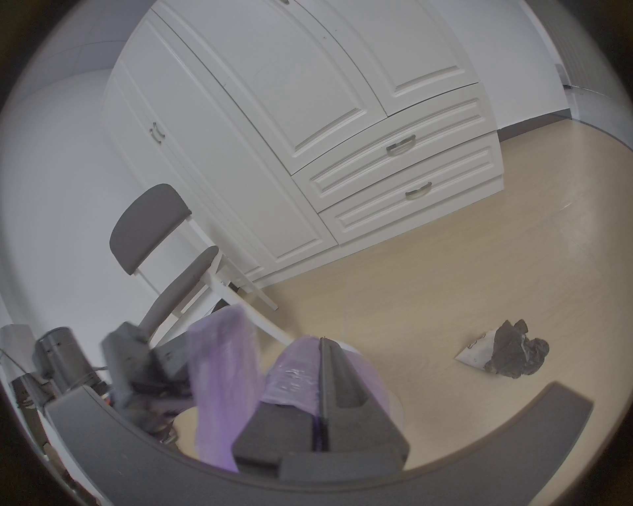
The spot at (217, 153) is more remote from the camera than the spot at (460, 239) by 9.2 centimetres.
